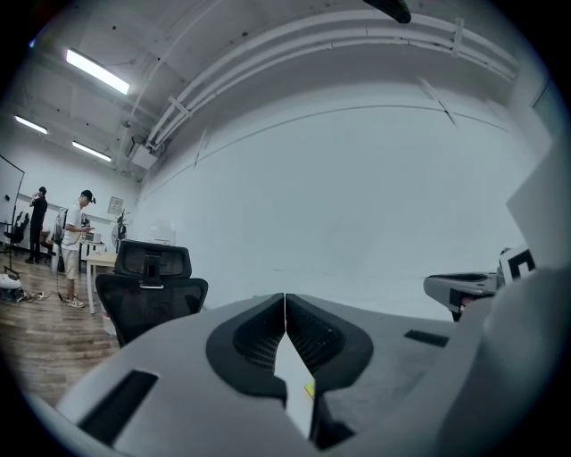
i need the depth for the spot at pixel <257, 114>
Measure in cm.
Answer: ~115.8 cm
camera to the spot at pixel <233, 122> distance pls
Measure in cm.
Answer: ~132.5 cm
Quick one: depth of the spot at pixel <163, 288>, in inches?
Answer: ~16.6 in
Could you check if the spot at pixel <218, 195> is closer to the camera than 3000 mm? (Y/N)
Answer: Y
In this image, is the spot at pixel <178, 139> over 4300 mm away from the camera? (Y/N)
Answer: N
